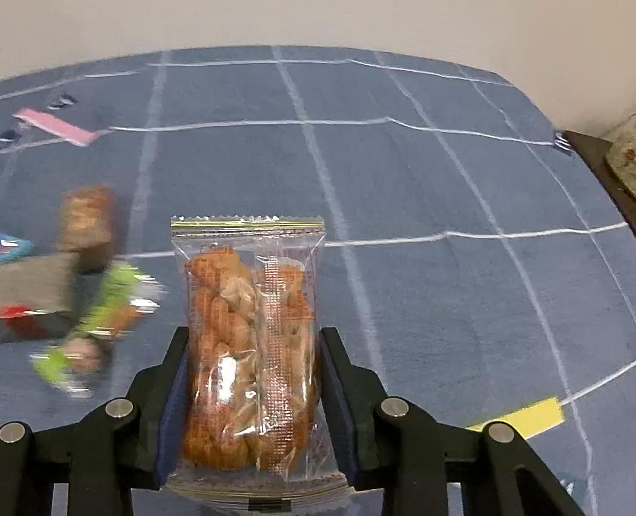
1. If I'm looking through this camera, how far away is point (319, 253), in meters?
0.129 meters
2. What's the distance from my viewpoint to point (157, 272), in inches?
7.3 inches
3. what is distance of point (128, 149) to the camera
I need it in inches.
9.5 inches
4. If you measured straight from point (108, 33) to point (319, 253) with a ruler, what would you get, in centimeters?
39.2 centimeters
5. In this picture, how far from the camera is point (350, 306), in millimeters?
194 millimeters
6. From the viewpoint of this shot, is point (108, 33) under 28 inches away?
yes
